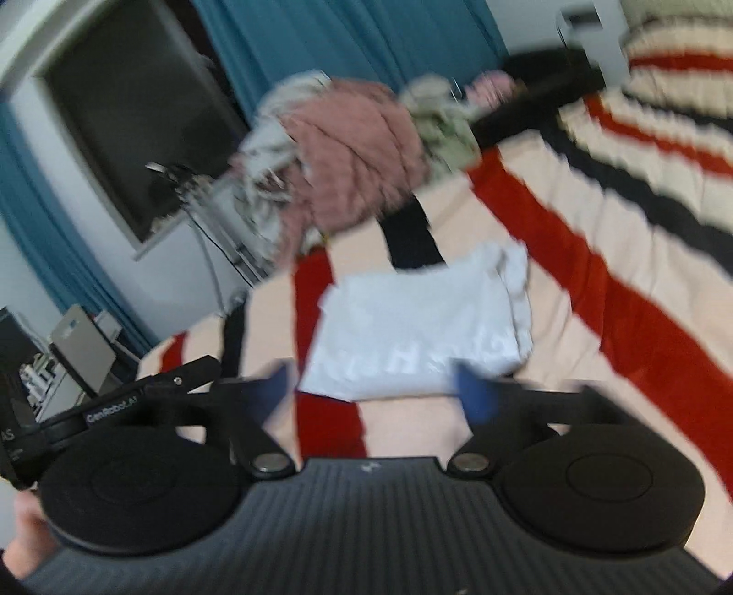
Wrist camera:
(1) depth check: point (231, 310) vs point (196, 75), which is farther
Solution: Point (196, 75)
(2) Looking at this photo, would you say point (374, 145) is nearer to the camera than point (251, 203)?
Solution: Yes
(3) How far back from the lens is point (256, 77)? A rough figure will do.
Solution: 1332 mm
